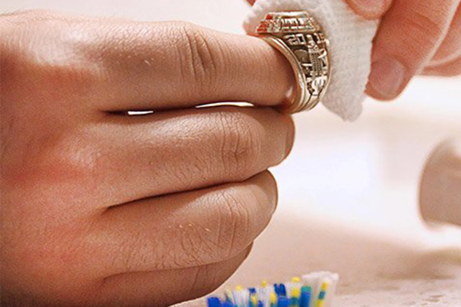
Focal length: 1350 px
Depth to the white tube cap, please. Tell me briefly.
The white tube cap has a depth from the camera of 42.1 cm.
In the real world, how long is the class ring at (299, 55)? Tell me briefly.
Lengthwise, the class ring at (299, 55) comes in at around 2.5 cm.
